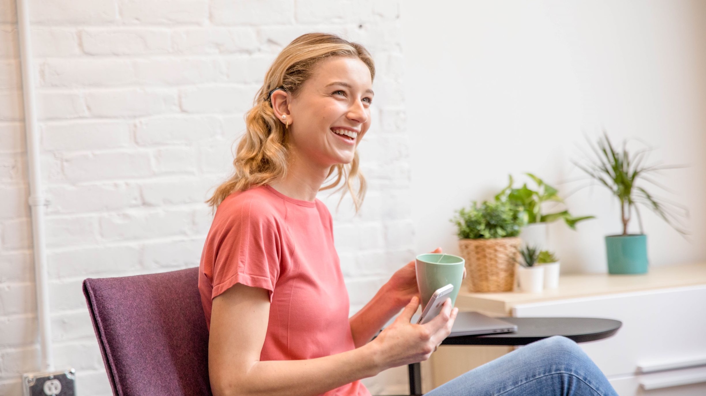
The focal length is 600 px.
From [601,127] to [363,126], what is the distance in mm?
1439

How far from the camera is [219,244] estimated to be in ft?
3.21

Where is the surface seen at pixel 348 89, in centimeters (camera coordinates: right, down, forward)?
(-1, -21, 115)

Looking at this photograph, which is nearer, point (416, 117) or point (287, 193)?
point (287, 193)

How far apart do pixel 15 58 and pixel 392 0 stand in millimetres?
1052

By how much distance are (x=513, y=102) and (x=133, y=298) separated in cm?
161

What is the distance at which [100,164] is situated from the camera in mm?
1569

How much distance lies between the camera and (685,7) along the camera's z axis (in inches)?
93.7

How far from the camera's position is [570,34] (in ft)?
7.41

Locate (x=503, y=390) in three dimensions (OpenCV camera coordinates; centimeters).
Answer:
(26, 34, 105)

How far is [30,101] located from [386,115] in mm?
967

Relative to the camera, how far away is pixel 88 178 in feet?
5.12

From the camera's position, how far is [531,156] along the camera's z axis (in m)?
2.21

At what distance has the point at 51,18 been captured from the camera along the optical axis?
1537mm

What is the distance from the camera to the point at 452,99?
6.93ft

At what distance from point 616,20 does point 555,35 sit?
275 mm

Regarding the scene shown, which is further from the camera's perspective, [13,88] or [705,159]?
[705,159]

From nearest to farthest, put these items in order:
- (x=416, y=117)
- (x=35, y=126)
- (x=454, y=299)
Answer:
1. (x=454, y=299)
2. (x=35, y=126)
3. (x=416, y=117)

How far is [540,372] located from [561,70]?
1494 mm

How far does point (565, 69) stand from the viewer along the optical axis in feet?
7.39

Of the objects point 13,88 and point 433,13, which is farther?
point 433,13

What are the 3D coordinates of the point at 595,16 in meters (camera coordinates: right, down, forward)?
(0.92, -0.69, 2.28)

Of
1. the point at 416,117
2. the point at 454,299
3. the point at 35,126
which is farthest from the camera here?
the point at 416,117
